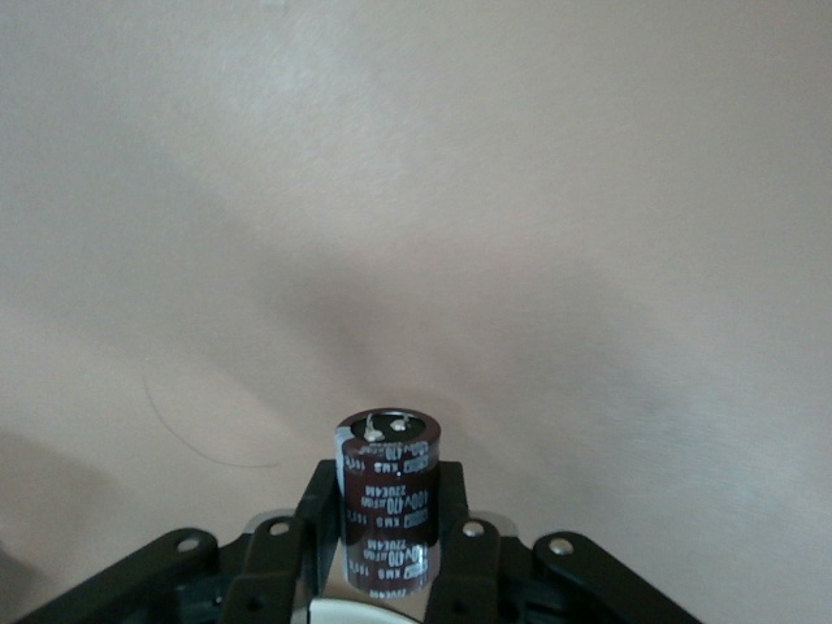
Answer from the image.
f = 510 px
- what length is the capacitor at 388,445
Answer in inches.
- Approx. 2.0 in.
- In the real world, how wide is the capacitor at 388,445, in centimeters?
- Approx. 2.6 cm.
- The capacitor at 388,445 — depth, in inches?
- Approx. 5.2 in.
